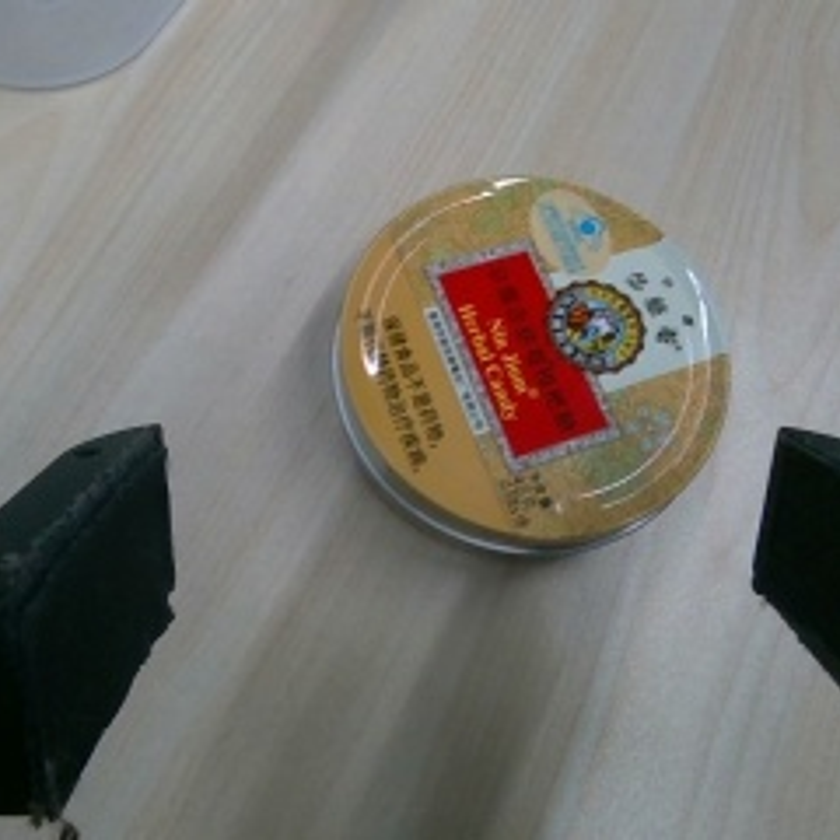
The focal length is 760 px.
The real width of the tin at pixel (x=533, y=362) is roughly 7 centimeters.
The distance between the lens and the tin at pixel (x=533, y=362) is 13 centimeters.
